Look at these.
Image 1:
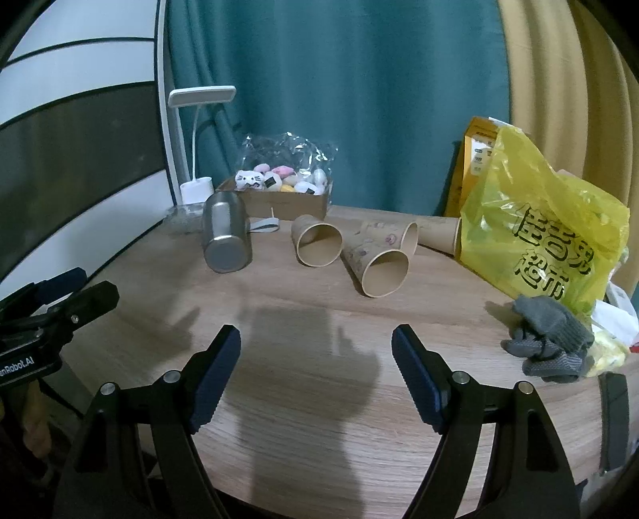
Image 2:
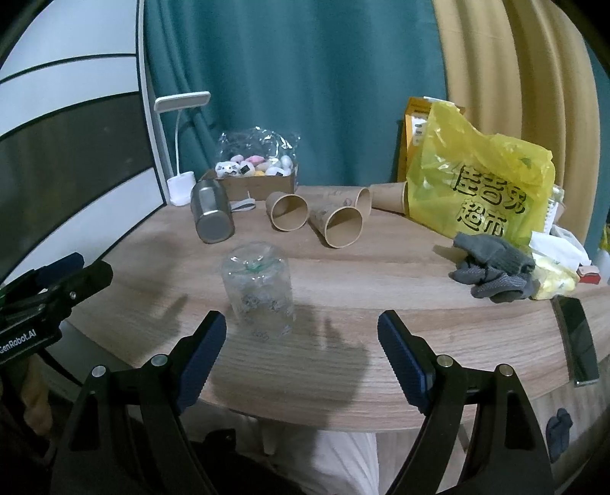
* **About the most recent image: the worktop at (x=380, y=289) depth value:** 29.6 cm.
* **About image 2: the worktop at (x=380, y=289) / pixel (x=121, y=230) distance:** 59.9 cm.
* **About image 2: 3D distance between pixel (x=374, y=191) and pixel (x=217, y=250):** 33.3 cm.
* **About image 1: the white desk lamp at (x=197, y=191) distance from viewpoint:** 55.7 cm.
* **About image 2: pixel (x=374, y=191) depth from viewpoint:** 46.6 cm.
